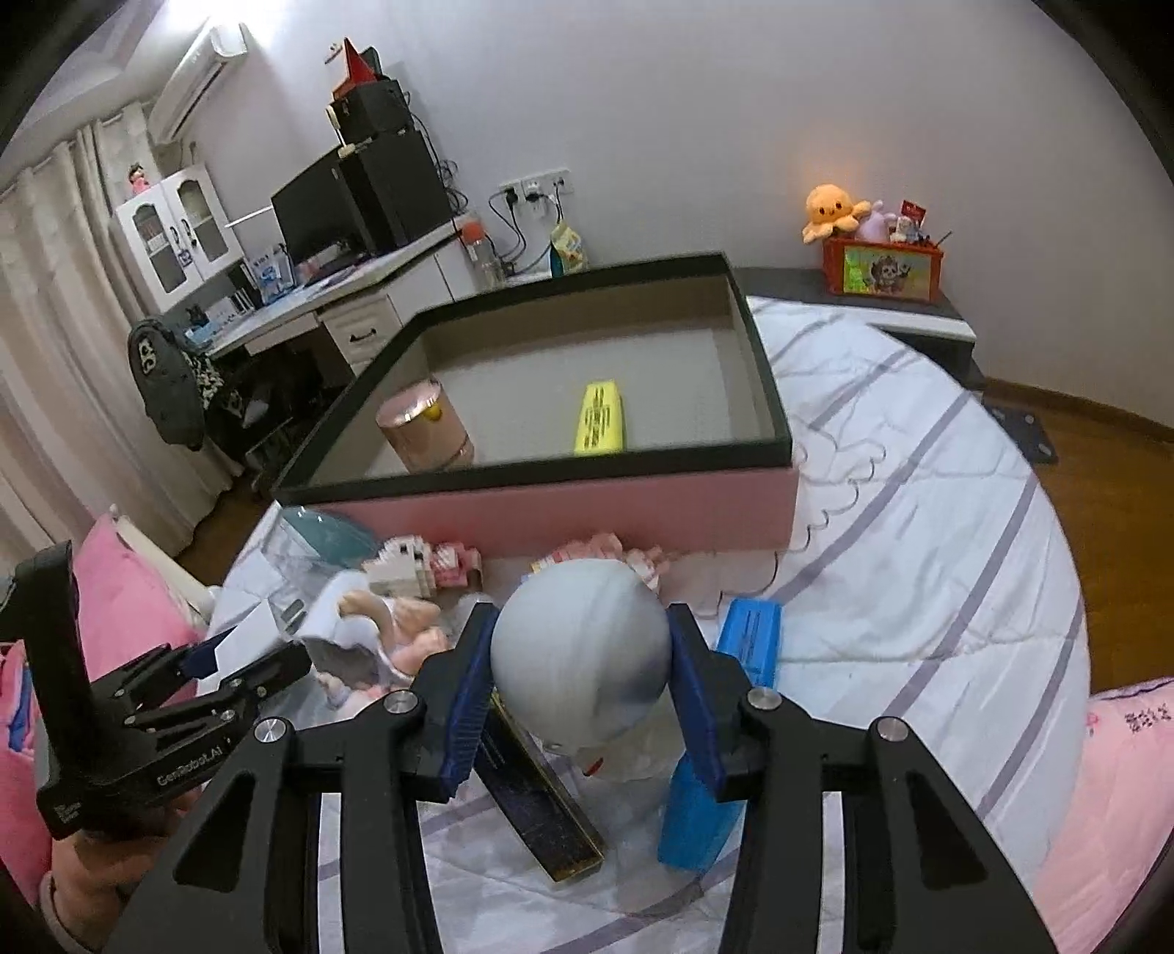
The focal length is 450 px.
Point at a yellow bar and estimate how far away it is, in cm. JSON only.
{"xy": [602, 415], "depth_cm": 25.4}
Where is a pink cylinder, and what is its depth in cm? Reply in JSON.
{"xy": [430, 434], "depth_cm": 25.2}
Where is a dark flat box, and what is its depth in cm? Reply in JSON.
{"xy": [544, 793], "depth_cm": 12.2}
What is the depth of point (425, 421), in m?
0.25
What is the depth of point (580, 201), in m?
1.18
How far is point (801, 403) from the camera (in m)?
0.24
